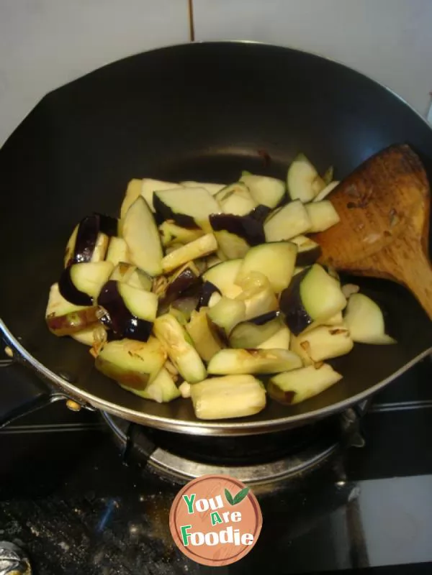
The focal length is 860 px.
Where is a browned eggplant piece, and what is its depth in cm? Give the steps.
Location: (311, 298)
Edge pixels: (285, 321), (334, 278)
Apparent size = sqrt((334 - 285)**2 + (321 - 278)**2) = 65 px
True size ~ 4.5 cm
Depth = focal length * true size / apparent size = 860 * 4.5 / 65 = 59.5 cm
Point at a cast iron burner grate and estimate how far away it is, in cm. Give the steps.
Location: (238, 449)
Edge pixels: (122, 451), (361, 445)
Apparent size = sqrt((361 - 122)**2 + (451 - 445)**2) = 239 px
True size ~ 16.4 cm
Depth = focal length * true size / apparent size = 860 * 16.4 / 239 = 59.0 cm
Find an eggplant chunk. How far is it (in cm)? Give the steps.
Location: (253, 361)
Edge pixels: (208, 364), (301, 360)
Apparent size = sqrt((301 - 208)**2 + (364 - 360)**2) = 93 px
True size ~ 6.2 cm
Depth = focal length * true size / apparent size = 860 * 6.2 / 93 = 57.3 cm
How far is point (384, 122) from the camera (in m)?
0.658
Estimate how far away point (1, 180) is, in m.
0.622
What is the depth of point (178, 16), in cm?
63.9
